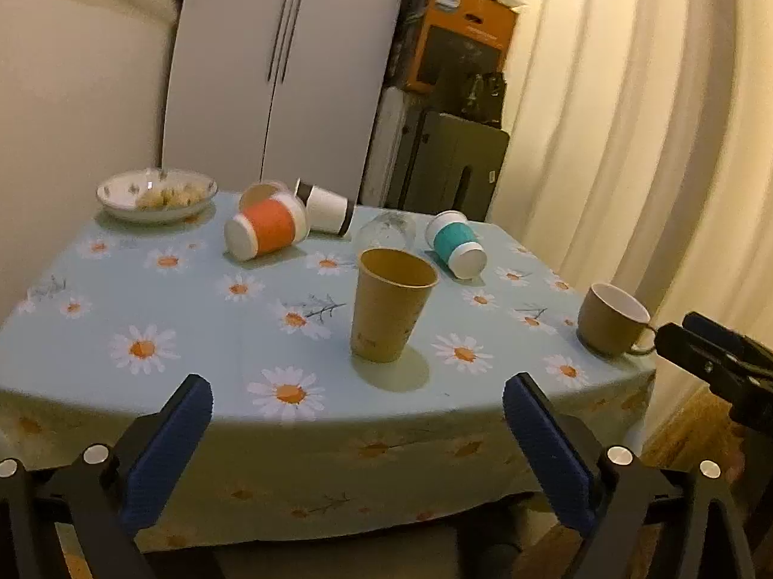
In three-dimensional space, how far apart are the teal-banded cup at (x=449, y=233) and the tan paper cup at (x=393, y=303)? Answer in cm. 27.1 centimeters.
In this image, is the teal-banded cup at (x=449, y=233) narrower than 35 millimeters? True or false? False.
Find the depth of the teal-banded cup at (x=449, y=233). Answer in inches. 21.0 inches.
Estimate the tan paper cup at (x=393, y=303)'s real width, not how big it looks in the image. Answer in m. 0.057 meters.
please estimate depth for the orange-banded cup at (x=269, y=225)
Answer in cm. 44.1 centimeters.
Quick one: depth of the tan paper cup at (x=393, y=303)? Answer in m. 0.299 meters.
